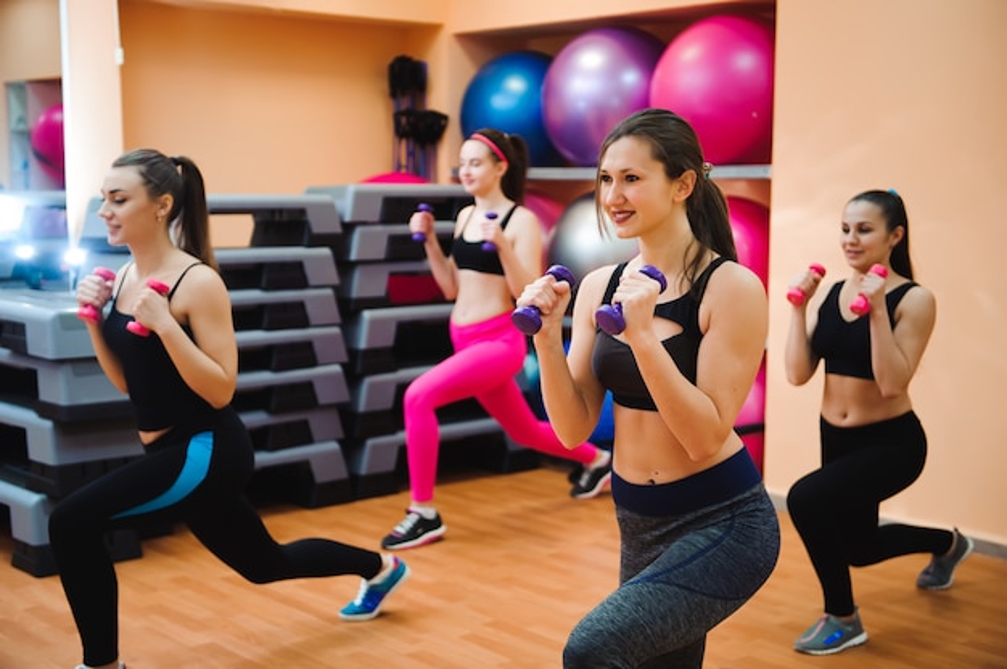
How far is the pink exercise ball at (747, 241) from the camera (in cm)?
495.3
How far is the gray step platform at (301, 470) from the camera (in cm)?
500.8
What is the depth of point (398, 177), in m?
5.652
